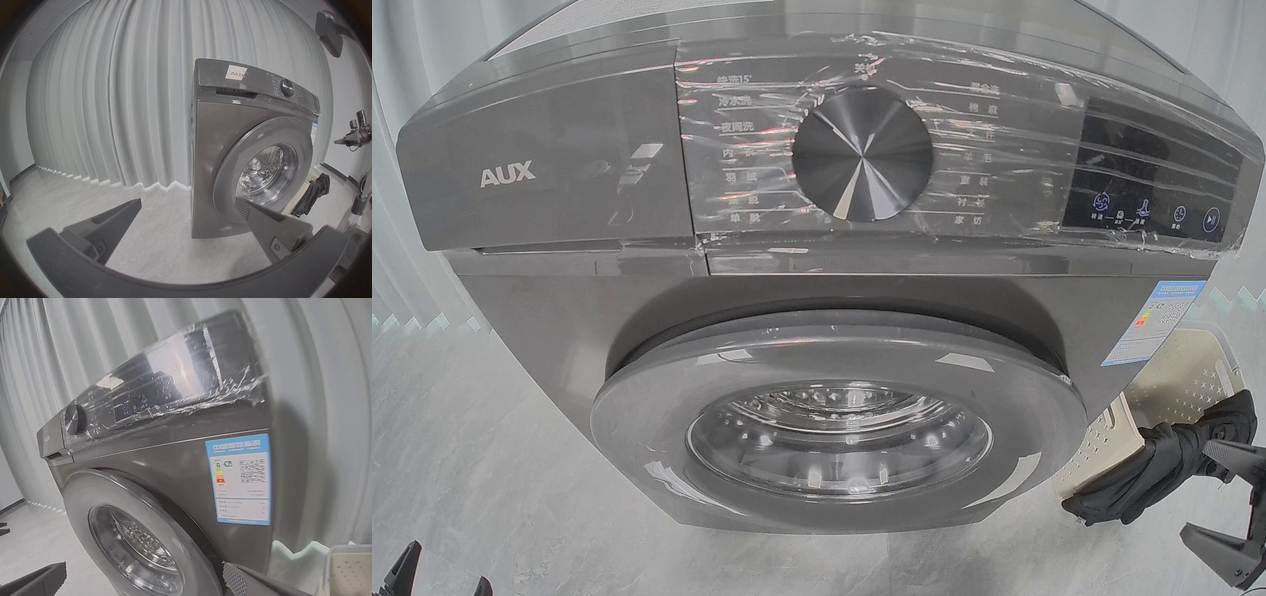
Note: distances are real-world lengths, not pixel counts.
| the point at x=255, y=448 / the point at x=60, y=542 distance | 1.670 meters. |
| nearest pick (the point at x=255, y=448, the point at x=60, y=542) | The point at x=255, y=448. |
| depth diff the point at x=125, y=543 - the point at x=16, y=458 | -1.320 meters. |
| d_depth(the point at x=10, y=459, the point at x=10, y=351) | 0.873 meters. |
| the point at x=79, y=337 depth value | 0.842 meters. |
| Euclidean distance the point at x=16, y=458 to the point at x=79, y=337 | 2.308 meters. |
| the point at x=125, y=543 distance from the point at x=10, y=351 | 2.257 meters. |
